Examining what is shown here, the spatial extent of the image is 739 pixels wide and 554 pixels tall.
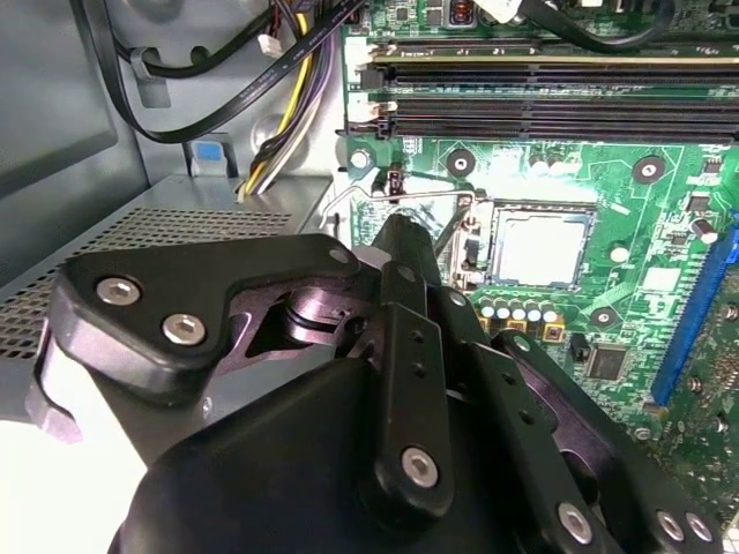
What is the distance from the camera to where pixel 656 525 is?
0.250ft

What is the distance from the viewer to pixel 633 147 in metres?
0.180

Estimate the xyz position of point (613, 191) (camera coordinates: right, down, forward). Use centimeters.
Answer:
(10.3, -3.5, 19.1)

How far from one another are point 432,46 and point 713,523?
0.497 feet

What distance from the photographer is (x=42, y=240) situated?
18.0cm

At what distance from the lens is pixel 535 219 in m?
0.199

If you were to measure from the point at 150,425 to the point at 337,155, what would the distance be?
167 millimetres

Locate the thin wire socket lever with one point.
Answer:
[385, 197]

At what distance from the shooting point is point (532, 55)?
14.1 centimetres

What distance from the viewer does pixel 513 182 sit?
0.644 ft

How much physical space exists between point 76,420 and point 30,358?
0.195 feet

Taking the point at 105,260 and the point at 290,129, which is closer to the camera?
the point at 105,260

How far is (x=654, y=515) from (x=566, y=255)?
14.1 centimetres

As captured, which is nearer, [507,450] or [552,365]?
[507,450]

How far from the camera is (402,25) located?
0.171 metres

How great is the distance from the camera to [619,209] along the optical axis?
194mm

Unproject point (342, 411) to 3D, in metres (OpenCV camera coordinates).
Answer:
(-0.004, 0.023, 0.076)

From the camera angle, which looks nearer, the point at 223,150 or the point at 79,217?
the point at 79,217
